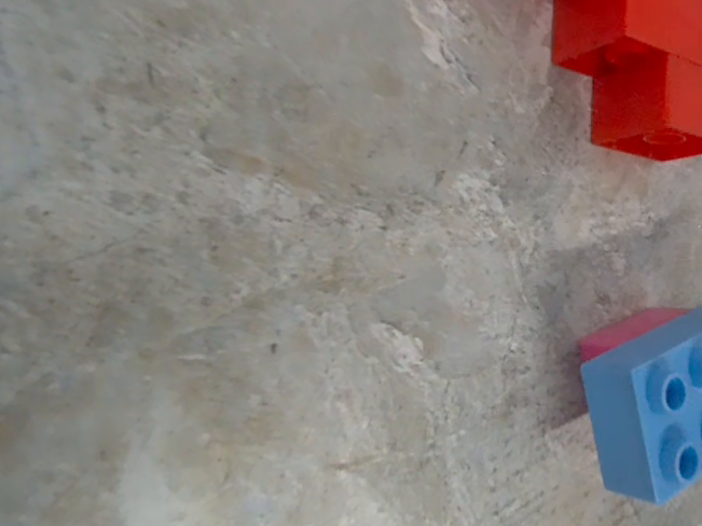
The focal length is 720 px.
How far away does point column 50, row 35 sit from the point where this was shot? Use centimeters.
Close to 15.1 cm.

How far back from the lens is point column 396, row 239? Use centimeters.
I'd say 17.5 cm.

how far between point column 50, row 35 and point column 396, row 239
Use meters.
About 0.074 m.

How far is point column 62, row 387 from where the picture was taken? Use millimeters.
Roughly 152 mm from the viewpoint.

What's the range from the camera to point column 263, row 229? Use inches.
Looks like 6.5 in.

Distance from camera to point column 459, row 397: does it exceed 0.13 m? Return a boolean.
true

